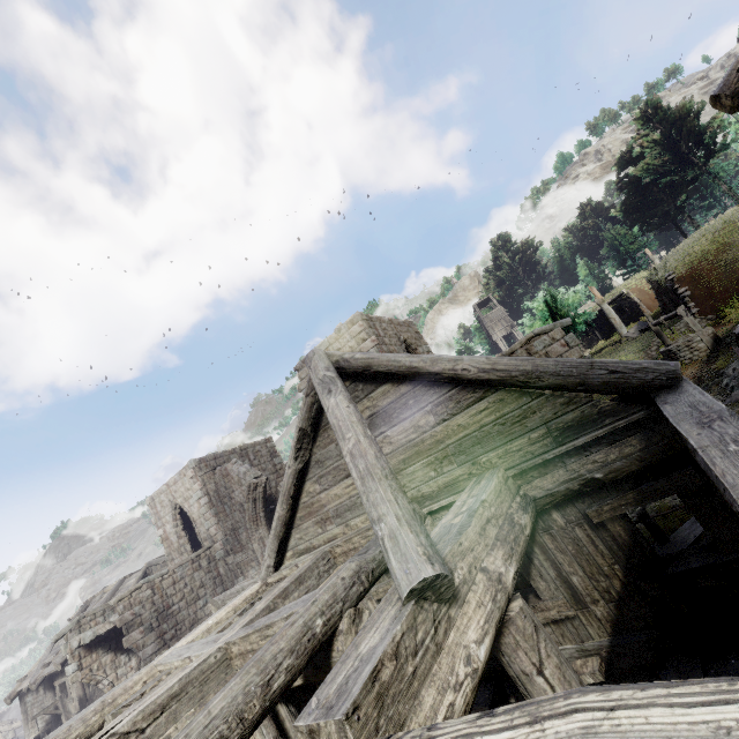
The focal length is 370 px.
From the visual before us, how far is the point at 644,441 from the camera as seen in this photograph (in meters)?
4.58

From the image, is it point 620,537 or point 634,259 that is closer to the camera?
point 620,537

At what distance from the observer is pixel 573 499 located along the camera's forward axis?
203 inches

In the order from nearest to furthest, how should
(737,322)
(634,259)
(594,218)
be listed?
(737,322), (634,259), (594,218)

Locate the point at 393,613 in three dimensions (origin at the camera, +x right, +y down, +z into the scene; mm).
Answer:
(180, 1860, 2814)

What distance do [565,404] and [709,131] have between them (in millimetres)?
44517

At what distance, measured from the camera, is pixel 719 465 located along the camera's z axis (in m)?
2.32

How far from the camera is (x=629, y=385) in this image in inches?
175

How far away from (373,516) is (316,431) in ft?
13.2

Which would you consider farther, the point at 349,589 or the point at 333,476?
the point at 333,476

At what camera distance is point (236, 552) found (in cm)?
1952

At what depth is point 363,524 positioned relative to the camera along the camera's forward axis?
22.9 feet

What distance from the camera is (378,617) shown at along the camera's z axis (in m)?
2.92

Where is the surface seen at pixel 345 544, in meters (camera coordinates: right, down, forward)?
(-0.45, 3.32, 7.01)

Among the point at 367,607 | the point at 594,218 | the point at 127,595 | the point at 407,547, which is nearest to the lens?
the point at 407,547

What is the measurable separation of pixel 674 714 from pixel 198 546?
90.8ft

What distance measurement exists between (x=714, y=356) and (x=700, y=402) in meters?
14.9

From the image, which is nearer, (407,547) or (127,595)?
(407,547)

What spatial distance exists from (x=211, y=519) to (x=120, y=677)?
7.46 meters

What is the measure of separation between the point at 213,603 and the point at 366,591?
7.17m

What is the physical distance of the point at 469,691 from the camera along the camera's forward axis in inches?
103

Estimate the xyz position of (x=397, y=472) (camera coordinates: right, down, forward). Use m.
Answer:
(0.49, 1.80, 6.43)

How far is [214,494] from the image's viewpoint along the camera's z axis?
20.2 metres
